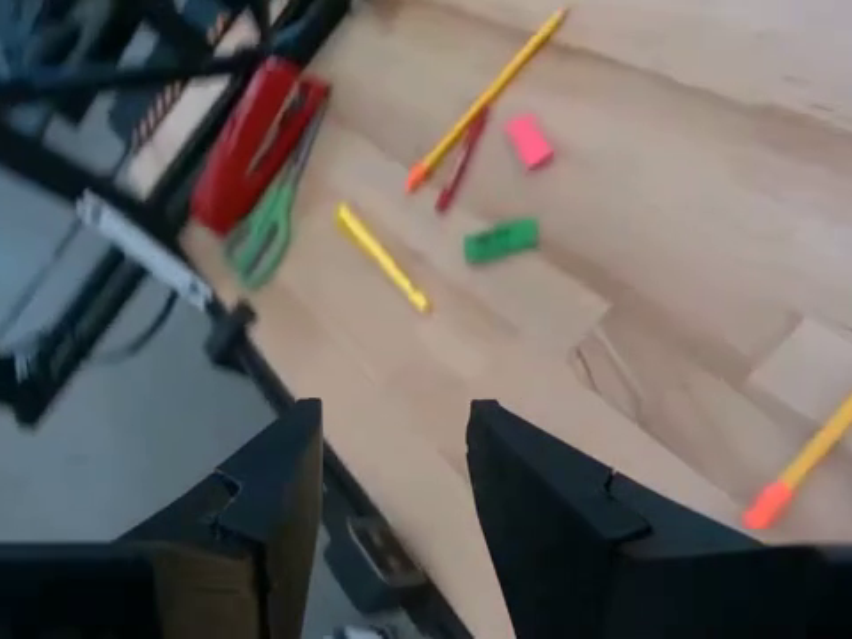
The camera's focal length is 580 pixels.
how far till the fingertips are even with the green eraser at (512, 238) 0.288 m
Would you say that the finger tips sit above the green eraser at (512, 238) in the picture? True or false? false
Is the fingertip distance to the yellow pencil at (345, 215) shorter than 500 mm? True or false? true
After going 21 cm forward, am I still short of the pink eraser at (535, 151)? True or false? true
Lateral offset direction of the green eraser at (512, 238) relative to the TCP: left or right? right
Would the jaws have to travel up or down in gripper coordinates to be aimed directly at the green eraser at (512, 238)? down
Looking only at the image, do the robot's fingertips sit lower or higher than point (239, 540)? higher
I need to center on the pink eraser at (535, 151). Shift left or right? right
